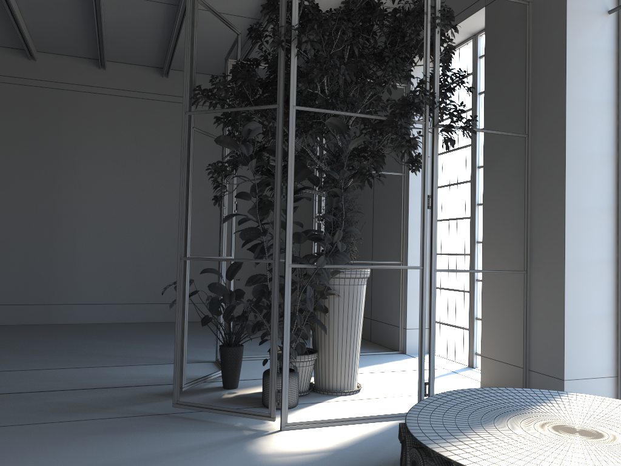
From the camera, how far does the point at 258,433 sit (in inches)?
143

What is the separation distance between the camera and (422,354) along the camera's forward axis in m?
4.08

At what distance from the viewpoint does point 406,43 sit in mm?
4652

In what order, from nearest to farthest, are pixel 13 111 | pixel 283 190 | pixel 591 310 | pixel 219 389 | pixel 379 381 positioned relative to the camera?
pixel 283 190 → pixel 591 310 → pixel 219 389 → pixel 379 381 → pixel 13 111

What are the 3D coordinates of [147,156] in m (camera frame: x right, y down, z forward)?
(-2.76, -1.29, 9.08)

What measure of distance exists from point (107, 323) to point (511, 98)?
7038mm

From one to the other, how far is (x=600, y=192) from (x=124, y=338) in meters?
6.02

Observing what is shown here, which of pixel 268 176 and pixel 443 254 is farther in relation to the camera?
pixel 443 254

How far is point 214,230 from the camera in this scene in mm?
9428

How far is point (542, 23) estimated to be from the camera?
14.5 feet

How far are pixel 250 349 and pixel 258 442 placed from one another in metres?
3.30

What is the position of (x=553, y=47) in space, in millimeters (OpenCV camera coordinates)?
(1936, -1477, 4287)

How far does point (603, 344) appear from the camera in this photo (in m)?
4.20

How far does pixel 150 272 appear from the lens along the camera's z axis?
29.7 feet

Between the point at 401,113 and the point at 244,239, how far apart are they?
181cm

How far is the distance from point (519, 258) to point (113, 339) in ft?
17.4

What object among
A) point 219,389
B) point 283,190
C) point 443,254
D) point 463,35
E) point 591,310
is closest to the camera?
point 283,190

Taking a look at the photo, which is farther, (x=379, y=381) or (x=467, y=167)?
(x=467, y=167)

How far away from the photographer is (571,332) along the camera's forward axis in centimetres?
410

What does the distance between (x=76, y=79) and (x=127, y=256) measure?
3003mm

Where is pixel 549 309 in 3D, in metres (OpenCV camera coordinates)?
(1.88, 0.60, 4.23)

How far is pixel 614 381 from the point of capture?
13.9 ft
